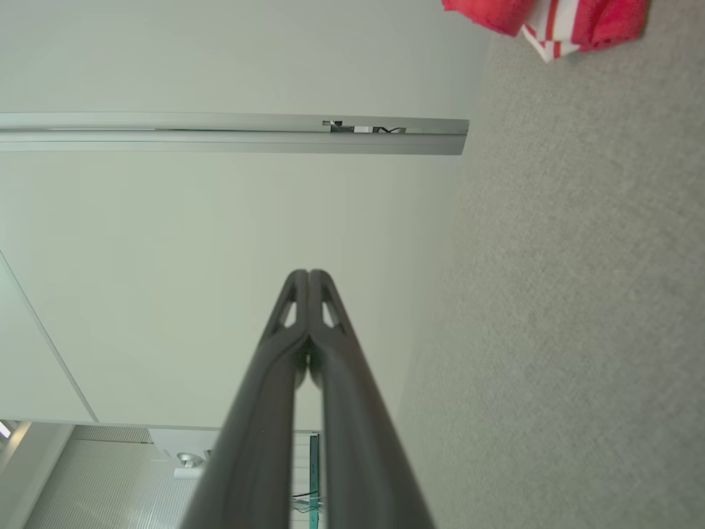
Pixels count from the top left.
the garment at (550, 22) camera depth ... 181 mm.
the spot at pixel (583, 217) z distance from camera ... 202 mm.
distant one of the spot at pixel (607, 471), the spot at pixel (692, 350) ... The spot at pixel (607, 471).
